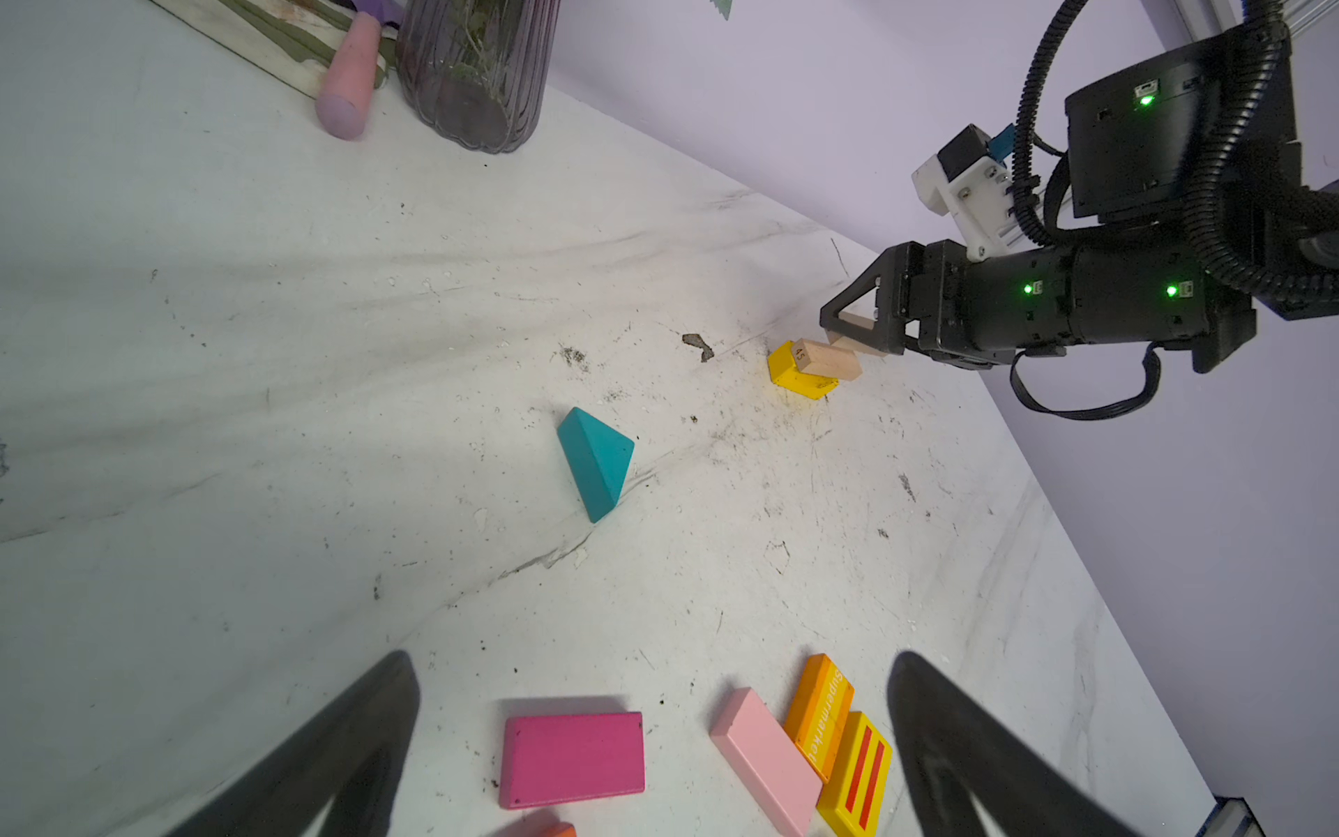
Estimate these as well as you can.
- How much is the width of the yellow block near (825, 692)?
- 1.3 inches or so.
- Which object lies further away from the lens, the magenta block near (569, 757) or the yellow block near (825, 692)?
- The yellow block lies farther out.
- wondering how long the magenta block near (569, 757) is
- 2.4 inches end to end.
